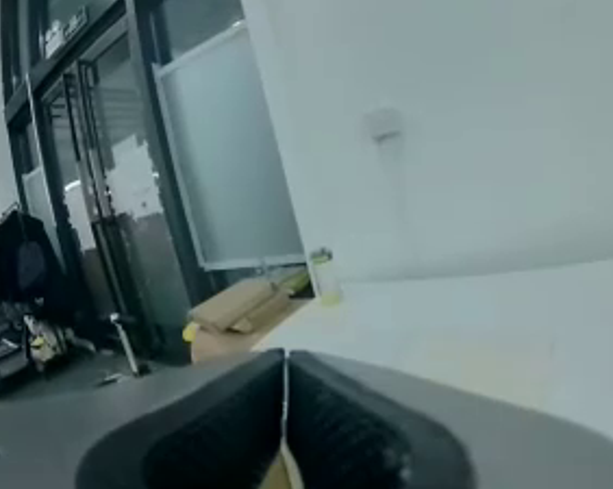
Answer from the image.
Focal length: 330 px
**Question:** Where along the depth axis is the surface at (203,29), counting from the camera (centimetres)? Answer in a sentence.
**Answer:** The surface at (203,29) is at a depth of 159.7 cm.

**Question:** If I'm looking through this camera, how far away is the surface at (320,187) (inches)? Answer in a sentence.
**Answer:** The surface at (320,187) is at a depth of 43.9 in.

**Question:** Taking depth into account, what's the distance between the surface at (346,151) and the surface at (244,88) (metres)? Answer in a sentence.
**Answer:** The surface at (346,151) and the surface at (244,88) are 0.801 m apart.

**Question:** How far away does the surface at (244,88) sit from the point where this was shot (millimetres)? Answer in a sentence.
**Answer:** The surface at (244,88) is at a depth of 1503 mm.

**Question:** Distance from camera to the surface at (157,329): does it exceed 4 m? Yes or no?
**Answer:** No.

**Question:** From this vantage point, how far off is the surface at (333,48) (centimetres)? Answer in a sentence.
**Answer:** From the viewpoint of this photo, the surface at (333,48) is 94.7 cm away.

